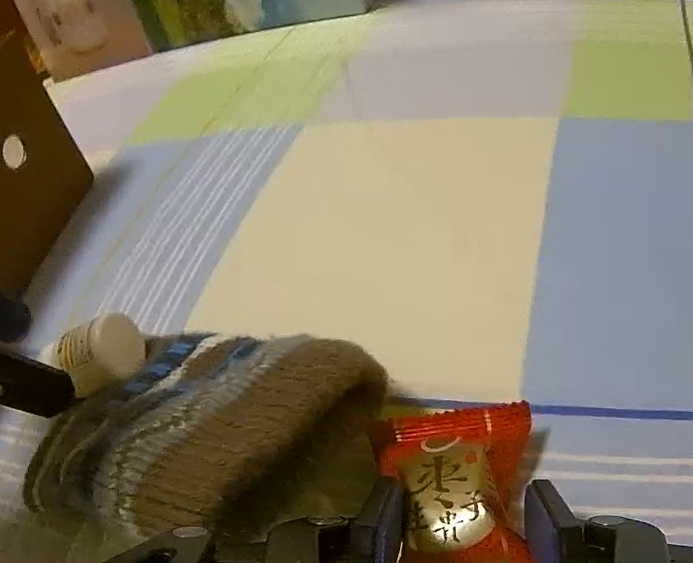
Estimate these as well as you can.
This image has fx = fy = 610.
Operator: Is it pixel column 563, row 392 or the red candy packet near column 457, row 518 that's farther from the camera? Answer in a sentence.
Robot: For pixel column 563, row 392 versus the red candy packet near column 457, row 518, the deeper object is pixel column 563, row 392.
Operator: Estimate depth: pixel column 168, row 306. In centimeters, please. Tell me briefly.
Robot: Pixel column 168, row 306 sits 27.5 centimeters from the camera.
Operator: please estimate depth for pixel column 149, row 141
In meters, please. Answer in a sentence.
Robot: From the lens, pixel column 149, row 141 is about 0.395 meters away.
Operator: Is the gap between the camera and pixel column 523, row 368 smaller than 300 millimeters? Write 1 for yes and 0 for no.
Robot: 1
